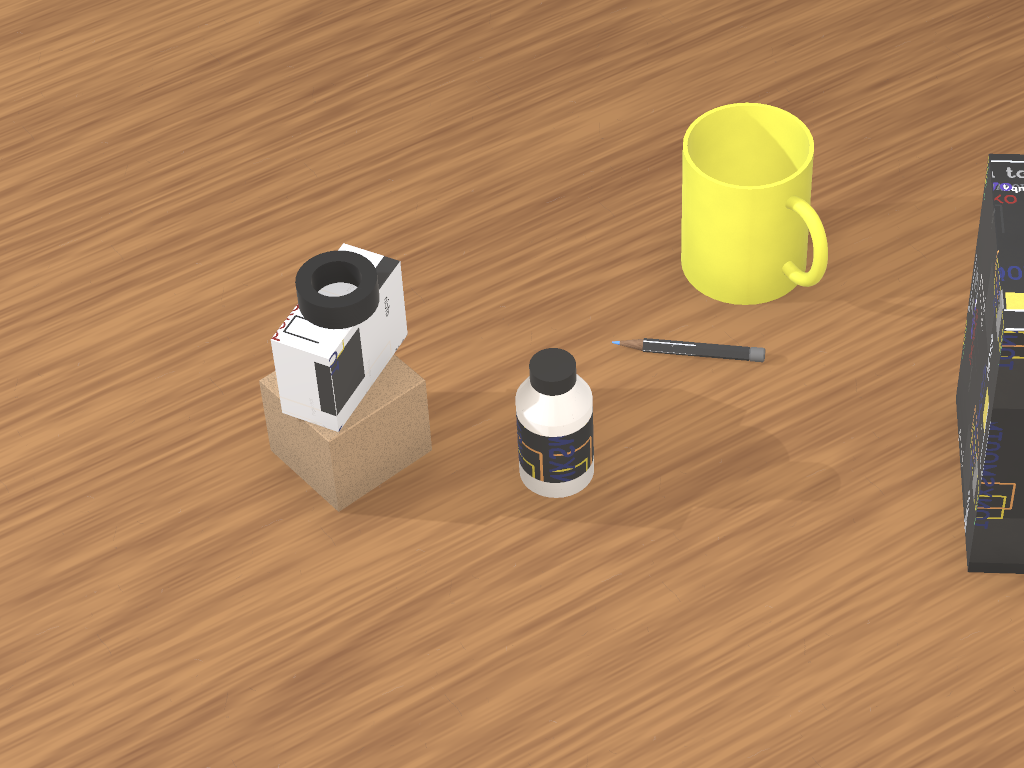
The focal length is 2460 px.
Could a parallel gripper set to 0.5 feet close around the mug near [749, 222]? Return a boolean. True
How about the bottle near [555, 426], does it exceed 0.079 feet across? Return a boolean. True
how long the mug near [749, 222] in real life About 0.5 feet
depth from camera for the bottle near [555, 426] About 5.2 feet
